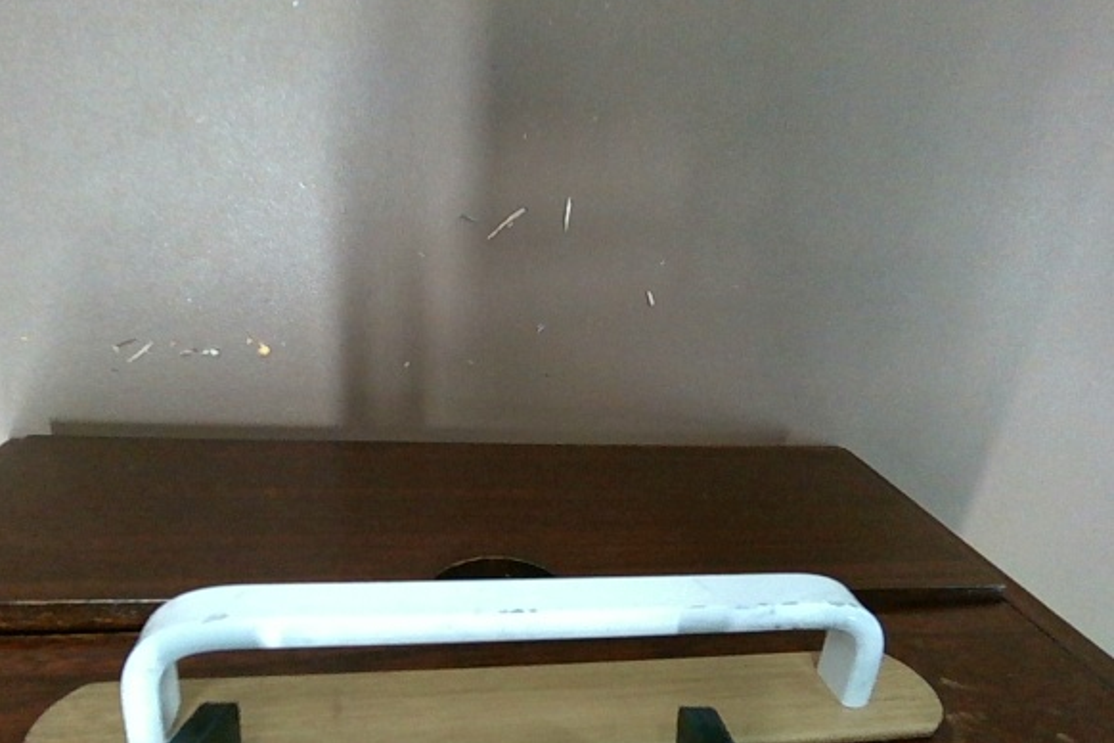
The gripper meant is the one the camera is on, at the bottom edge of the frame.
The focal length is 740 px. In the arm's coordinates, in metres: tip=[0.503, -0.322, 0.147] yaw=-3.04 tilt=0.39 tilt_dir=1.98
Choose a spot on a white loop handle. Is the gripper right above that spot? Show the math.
White loop handle: at (303, 615)
Where the gripper would land: (460, 727)
Offset right in the image: about -0.030 m
Offset up in the image: about 0.035 m
Image right, in the arm's axes = (cos(yaw), sin(yaw)) = (cos(-3.04), sin(-3.04)) = (-0.995, -0.101)
Image up, in the arm's axes = (-sin(yaw), cos(yaw)) = (0.101, -0.995)
Move = offset right * image right + offset up * image up = -0.030 * (-0.995, -0.101) + 0.035 * (0.101, -0.995) = (0.033, -0.032) m
Target = tip + move = (0.503, -0.322) + (0.033, -0.032) = (0.536, -0.354) m
Length of the move = sqrt(0.033^2 + (-0.032)^2) = 0.046 m
Lined up (within 0.02 m)? 0.046 >= 0.02, so no
